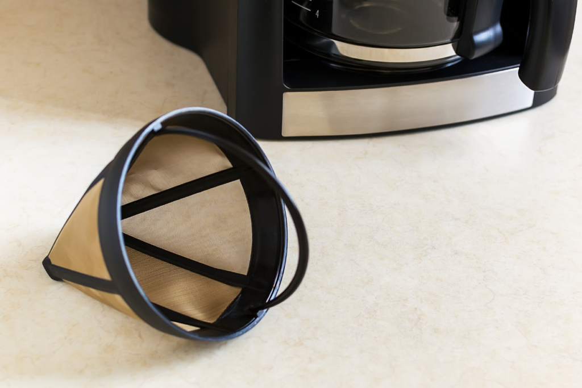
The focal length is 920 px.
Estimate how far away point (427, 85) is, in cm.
56.2
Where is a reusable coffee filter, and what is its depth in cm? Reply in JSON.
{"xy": [185, 229], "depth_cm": 46.6}
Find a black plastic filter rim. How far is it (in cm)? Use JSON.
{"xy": [117, 238], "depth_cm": 37.9}
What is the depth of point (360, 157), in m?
0.559
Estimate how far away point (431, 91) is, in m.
0.566
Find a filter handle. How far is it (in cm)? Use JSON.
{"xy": [286, 201], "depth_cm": 39.9}
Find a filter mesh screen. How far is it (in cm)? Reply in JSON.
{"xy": [186, 226], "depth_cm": 46.6}
